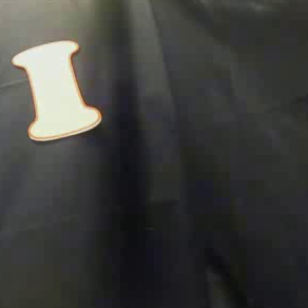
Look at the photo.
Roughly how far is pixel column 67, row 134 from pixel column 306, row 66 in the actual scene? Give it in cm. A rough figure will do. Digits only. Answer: 52
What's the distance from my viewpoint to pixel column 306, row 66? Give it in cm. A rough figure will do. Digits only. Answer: 48
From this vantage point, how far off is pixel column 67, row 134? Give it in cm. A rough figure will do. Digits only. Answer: 74
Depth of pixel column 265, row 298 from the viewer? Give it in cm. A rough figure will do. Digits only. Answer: 55
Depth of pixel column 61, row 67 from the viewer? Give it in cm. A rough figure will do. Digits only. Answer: 78
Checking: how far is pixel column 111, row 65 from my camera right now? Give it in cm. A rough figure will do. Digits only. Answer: 82
